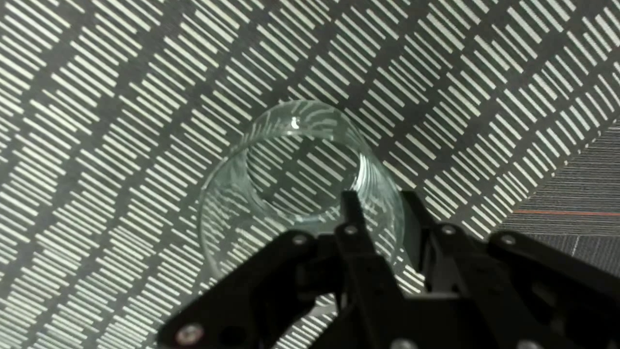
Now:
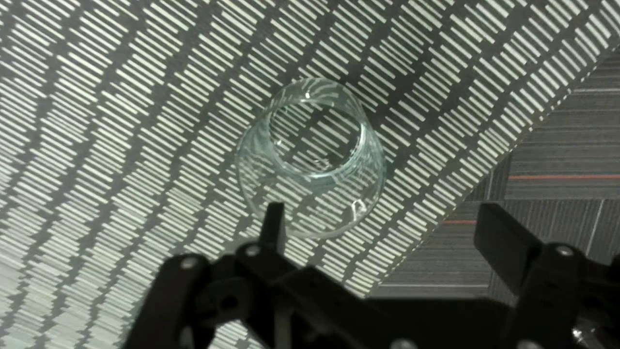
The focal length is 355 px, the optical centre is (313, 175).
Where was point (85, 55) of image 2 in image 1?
[10, 52]
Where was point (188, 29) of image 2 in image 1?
[150, 29]
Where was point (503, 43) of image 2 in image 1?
[533, 74]
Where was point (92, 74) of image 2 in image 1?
[18, 77]
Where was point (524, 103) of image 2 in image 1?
[550, 144]
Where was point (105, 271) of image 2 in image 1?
[22, 327]
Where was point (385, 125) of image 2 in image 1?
[388, 162]
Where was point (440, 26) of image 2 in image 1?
[461, 48]
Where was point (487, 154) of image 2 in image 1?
[503, 201]
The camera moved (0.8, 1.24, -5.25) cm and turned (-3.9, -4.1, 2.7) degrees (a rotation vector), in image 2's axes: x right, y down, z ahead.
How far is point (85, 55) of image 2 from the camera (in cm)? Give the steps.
Match in image 1: (10, 52)
Lens distortion: small
With the camera's turn undone = (10, 52) rotated by (3.9, 4.1, -2.7) degrees = (39, 46)
Parallax in x = 39 − 85 = -46 px
Pixels from centre = 39 − 313 = -274 px
Depth = (focal length × move right − pixels from centre × move ahead) ÷ parallax = (355 × 0.8 − (-274) × (-5.25)) ÷ (-46) = (284 − 1438.5) ÷ (-46) = -1154.5 ÷ (-46) = 25.1 cm
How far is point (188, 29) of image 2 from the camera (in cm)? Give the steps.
Match in image 1: (150, 29)
Lens distortion: small
With the camera's turn undone = (150, 29) rotated by (3.9, 4.1, -2.7) degrees = (168, 12)
Parallax in x = 168 − 188 = -20 px
Pixels from centre = 168 − 313 = -145 px
Depth = (focal length × move right − pixels from centre × move ahead) ÷ parallax = (355 × 0.8 − (-145) × (-5.25)) ÷ (-20) = (284 − 761.25) ÷ (-20) = -477.25 ÷ (-20) = 23.9 cm
